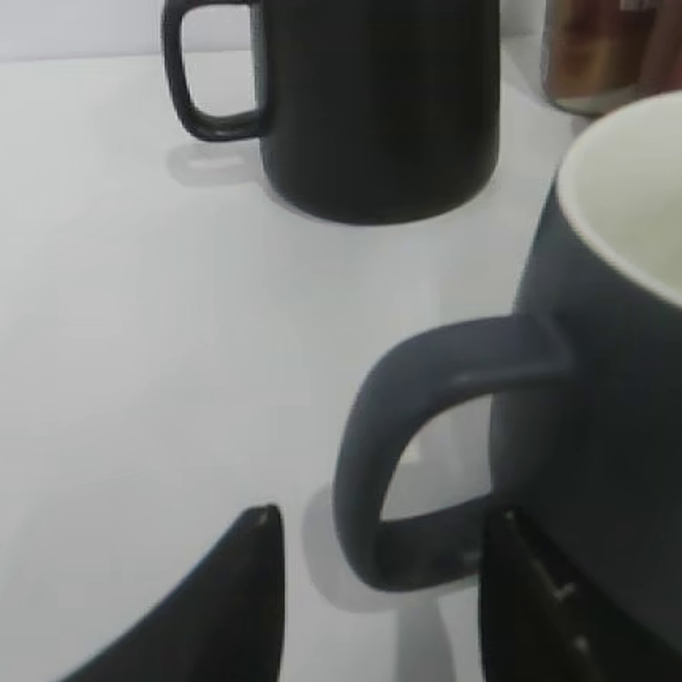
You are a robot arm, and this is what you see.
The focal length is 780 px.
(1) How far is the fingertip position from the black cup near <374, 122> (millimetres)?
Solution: 166 millimetres
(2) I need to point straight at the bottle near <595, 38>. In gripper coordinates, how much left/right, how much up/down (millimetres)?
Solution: right 89 millimetres; up 78 millimetres
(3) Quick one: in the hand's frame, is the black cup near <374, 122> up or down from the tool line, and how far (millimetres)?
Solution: up 52 millimetres
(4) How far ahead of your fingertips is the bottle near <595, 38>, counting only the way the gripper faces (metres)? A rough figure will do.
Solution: 0.23 metres
